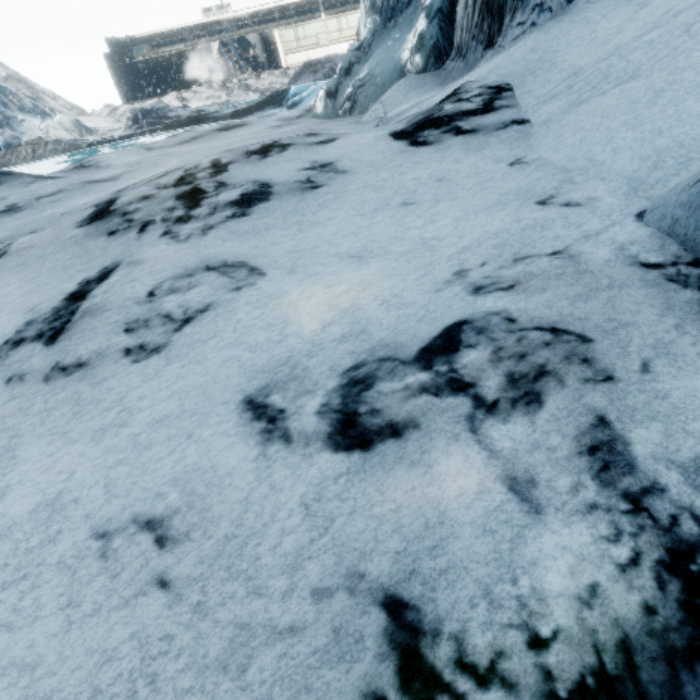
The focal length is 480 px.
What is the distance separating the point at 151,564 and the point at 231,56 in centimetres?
5646

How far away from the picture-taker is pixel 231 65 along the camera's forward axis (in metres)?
47.9

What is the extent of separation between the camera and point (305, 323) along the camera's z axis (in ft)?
9.16

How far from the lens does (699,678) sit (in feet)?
3.31

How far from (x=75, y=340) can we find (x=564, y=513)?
3130mm

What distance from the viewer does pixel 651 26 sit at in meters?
5.54

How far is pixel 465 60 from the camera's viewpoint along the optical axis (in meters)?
9.82

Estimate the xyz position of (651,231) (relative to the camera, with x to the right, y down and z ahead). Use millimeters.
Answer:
(1737, -675, 2705)

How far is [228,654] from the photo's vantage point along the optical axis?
1309 mm

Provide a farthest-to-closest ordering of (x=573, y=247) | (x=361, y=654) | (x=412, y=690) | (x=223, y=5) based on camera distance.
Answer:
(x=223, y=5) → (x=573, y=247) → (x=361, y=654) → (x=412, y=690)

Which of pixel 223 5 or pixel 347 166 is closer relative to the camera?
pixel 347 166

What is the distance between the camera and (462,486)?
1.52 meters

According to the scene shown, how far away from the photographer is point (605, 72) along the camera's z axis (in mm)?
5351

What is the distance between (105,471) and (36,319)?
2.28 meters

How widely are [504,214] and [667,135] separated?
4.66 feet

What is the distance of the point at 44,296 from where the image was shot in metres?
4.31

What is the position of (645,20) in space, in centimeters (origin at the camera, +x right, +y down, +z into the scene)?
(358, -395, 585)

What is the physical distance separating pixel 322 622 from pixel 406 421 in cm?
77

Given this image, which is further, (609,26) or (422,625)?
(609,26)

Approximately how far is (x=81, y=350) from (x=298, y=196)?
2.86m

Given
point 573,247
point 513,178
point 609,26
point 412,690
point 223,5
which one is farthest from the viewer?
point 223,5

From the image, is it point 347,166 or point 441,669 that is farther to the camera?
point 347,166

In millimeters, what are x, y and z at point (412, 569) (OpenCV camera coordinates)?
(184, 642, 1347)
